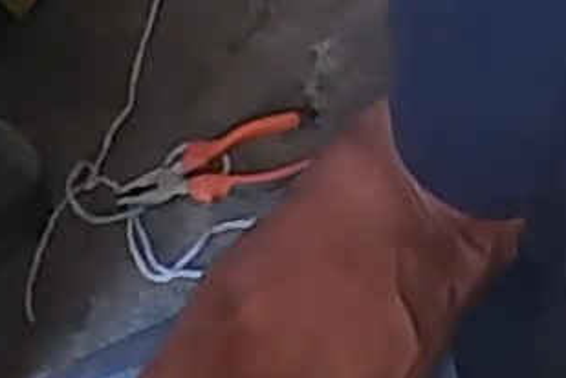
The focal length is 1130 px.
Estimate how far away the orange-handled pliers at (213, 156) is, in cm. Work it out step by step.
Opposite edges: (119, 200), (314, 112)
Actual span across the line of sight ≈ 17.0 cm
Apparent span = √((314 − 119)² + (200 − 112)²) = 214 px
Distance from the camera = focal length × actual span ÷ apparent span = 1130 × 17.0 ÷ 214 = 89.8 cm
